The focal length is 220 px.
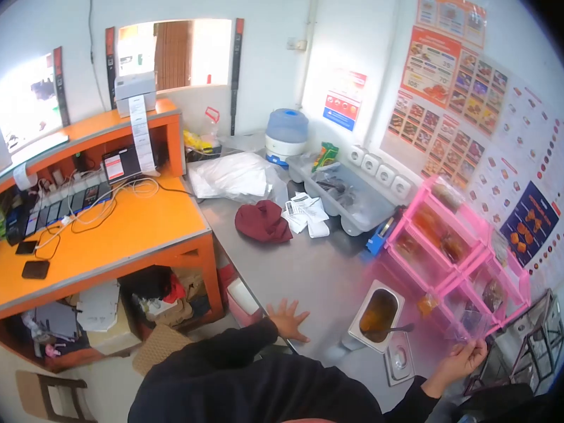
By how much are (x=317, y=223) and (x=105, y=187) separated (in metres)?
0.99

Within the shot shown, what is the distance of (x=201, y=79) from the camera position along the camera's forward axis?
2.08m

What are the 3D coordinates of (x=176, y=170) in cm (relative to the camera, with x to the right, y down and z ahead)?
(-46.6, -18.5, 87.5)

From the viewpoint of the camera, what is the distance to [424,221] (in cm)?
73.6

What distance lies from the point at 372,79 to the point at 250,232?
2.682 feet

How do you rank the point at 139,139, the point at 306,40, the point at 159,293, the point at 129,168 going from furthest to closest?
the point at 159,293
the point at 306,40
the point at 129,168
the point at 139,139

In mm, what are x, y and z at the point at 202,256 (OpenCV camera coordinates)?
(-303, 172, 776)

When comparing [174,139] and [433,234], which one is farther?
[174,139]

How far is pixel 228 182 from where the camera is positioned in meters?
0.80

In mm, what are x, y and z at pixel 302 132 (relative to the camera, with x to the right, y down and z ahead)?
(118, -431, 1129)

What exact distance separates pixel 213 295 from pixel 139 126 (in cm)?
88.1

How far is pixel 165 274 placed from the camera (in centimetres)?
113.6

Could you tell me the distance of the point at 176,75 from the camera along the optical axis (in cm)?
196.9

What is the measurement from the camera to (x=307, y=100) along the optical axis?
1.13 meters

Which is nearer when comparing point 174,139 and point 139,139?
point 139,139

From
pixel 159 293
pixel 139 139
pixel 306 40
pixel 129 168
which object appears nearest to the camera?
pixel 139 139

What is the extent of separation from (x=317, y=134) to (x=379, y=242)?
695 millimetres

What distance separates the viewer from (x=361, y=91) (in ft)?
2.73

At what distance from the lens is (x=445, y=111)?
567mm

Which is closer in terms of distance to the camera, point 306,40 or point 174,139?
point 174,139

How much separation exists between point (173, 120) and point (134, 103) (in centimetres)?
18.6

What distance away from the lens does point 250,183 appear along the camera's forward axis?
0.90 m

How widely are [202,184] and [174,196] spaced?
139 mm
